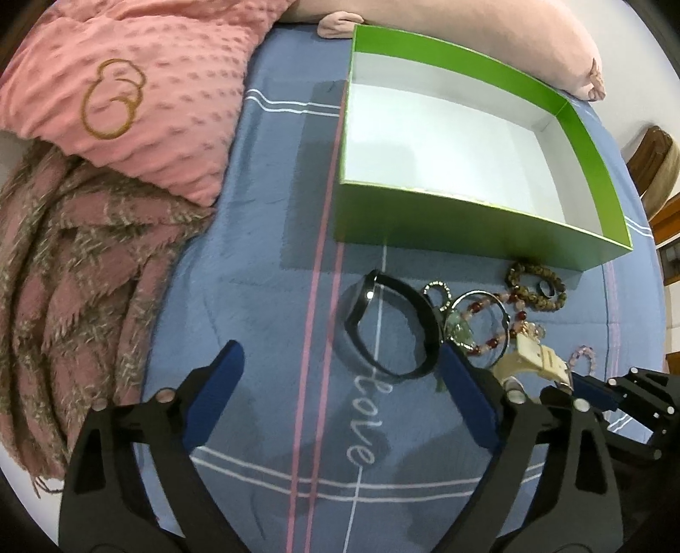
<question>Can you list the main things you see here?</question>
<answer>Open box, bracelets, black wristband, pillows, fringed blanket, blue cloth, gripper.</answer>
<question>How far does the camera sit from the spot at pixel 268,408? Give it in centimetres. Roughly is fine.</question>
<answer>15</answer>
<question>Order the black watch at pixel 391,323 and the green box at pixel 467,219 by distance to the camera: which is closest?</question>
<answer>green box</answer>
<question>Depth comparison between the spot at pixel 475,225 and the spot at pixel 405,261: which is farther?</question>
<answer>spot at pixel 405,261</answer>
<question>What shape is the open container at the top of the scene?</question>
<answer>It is rectangular, with straight sides and an open top.</answer>
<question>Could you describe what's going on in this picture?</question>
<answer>A gripper is reaching over a blue striped cloth where bracelets and a black band lie in a loose group. An open, empty box with a green outside and white inside sits just beyond them. Soft pillows and a fringed blanket surround the area.</answer>
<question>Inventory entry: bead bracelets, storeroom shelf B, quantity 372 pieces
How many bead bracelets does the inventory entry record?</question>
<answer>The entry records 372 pieces.</answer>
